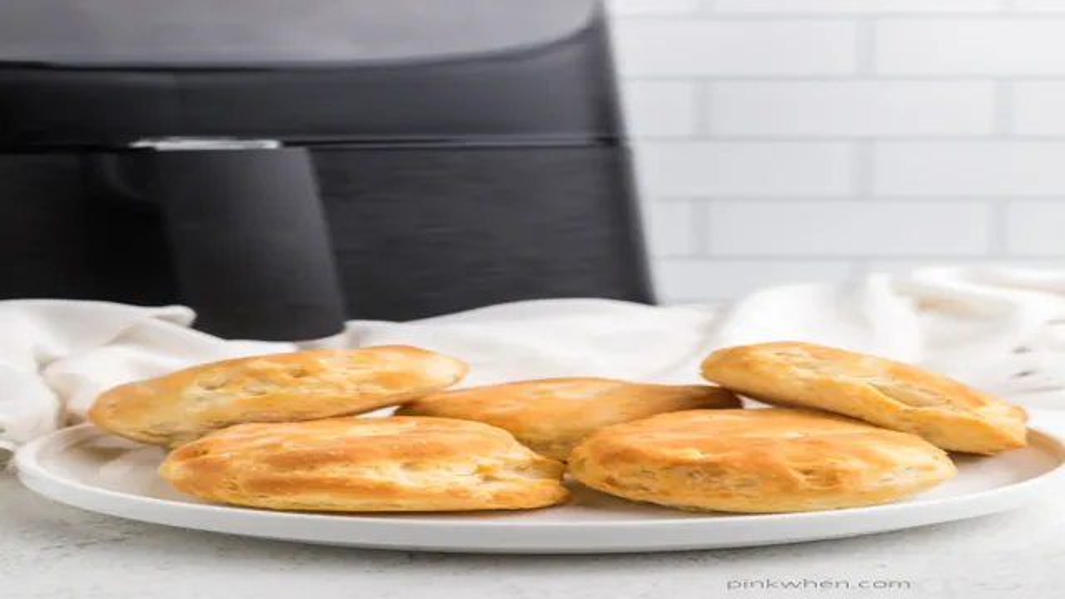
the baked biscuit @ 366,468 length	8 centimetres
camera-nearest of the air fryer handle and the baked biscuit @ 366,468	the baked biscuit
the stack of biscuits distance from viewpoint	45 centimetres
